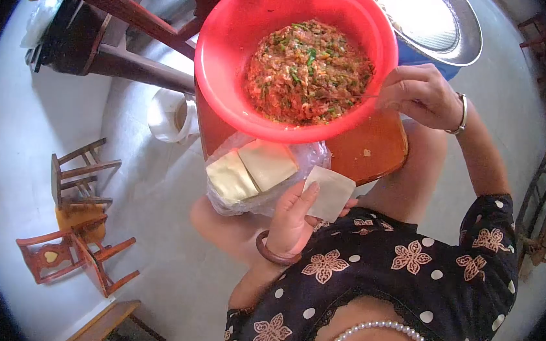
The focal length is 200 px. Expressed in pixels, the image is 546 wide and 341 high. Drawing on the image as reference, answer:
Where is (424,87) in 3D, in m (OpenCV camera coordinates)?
(0.153, -0.083, 0.145)

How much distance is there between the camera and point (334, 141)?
1.196ft

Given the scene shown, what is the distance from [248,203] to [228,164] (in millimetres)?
73

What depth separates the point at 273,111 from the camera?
1.109ft

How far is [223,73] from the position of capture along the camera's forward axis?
0.33 m

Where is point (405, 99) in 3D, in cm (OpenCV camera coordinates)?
(13.9, -7.4, 16.6)

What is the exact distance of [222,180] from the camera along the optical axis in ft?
1.06

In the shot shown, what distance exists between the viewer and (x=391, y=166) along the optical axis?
0.35 meters

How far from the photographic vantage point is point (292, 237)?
25.9 centimetres

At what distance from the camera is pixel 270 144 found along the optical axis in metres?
0.30

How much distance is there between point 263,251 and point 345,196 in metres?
0.14

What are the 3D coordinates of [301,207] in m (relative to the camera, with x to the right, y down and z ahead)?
(0.037, 0.048, 0.255)

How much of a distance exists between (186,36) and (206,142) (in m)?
0.26

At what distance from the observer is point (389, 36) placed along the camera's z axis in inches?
8.42

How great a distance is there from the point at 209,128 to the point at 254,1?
11.27 inches

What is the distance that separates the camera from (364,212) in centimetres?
43.7
